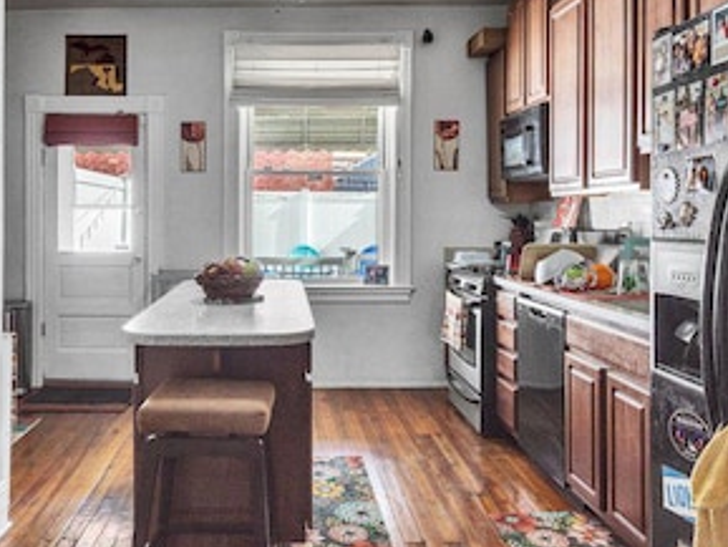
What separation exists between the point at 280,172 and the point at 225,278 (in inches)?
104

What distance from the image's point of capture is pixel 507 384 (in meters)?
4.44

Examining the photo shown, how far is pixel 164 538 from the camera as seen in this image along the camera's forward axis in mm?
2518

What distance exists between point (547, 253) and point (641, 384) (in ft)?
5.24

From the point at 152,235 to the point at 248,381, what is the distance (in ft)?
10.2

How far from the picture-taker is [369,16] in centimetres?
555

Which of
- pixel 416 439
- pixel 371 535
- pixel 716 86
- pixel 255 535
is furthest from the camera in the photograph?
pixel 416 439

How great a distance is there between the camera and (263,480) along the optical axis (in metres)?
2.39

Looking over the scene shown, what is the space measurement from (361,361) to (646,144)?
300 centimetres

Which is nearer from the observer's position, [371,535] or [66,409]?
[371,535]

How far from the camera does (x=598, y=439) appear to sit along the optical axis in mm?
3310

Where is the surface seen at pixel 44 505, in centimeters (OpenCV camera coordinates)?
(-141, 101, 341)

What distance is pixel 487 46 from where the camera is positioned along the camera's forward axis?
17.5 feet

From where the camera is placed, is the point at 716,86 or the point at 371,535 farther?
the point at 371,535

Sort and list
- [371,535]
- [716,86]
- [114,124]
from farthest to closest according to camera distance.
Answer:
[114,124] > [371,535] > [716,86]

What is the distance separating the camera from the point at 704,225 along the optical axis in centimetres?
201

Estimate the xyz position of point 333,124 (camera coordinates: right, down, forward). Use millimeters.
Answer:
(-234, -1077, 5635)

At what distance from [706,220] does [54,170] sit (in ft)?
15.2

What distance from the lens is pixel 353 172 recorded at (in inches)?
224

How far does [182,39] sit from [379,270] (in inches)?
85.8

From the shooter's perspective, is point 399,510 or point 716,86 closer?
point 716,86

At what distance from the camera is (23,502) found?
3436mm

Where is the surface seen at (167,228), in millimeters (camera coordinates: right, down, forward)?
(-1421, -329, 5532)
